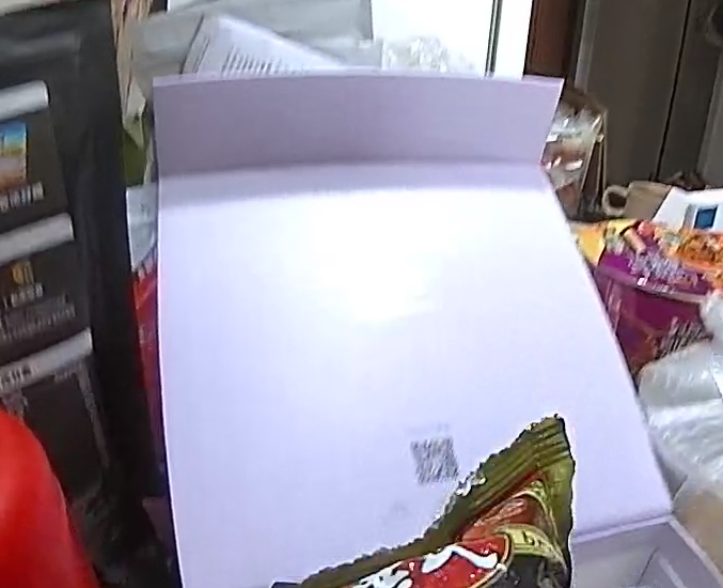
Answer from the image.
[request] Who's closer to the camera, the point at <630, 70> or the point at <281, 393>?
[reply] The point at <281, 393>
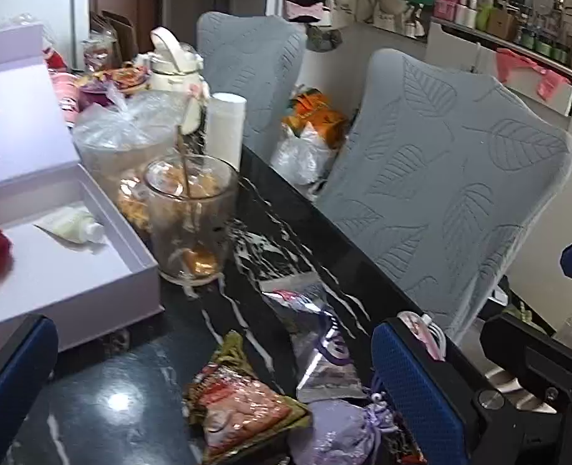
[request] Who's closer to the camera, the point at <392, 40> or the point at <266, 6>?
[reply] The point at <266, 6>
